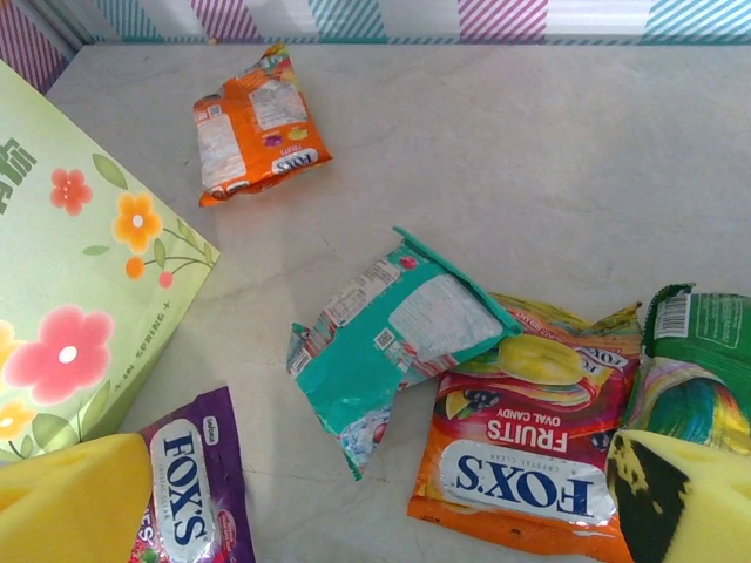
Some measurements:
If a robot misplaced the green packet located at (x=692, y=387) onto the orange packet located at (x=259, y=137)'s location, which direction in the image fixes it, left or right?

right

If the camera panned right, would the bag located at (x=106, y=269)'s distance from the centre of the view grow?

yes

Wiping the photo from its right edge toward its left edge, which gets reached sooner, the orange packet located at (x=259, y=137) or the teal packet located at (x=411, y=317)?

the teal packet

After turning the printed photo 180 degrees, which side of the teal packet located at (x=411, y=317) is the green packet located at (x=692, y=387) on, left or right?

left

